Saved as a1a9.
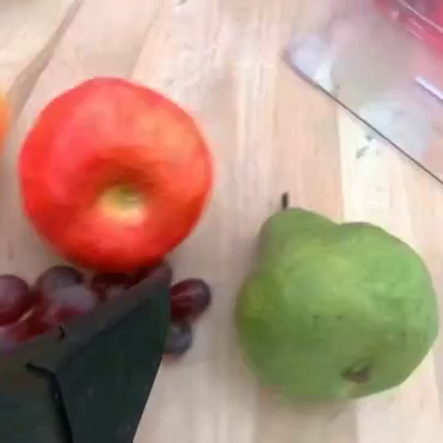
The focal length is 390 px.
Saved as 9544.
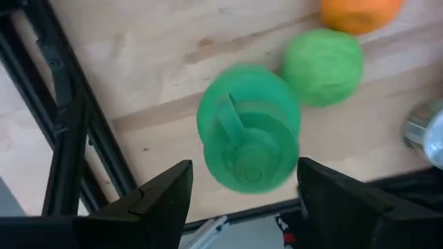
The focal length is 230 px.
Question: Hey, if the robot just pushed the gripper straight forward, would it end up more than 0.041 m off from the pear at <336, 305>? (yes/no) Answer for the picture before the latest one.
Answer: no

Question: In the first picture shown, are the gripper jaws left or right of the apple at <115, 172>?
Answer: right

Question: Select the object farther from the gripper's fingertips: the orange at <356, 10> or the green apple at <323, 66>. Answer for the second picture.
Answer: the orange

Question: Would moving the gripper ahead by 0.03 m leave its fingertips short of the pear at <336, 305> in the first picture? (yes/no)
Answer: no

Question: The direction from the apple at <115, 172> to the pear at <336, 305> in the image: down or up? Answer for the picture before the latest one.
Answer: down

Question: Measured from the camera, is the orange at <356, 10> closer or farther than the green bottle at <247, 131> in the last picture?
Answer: farther

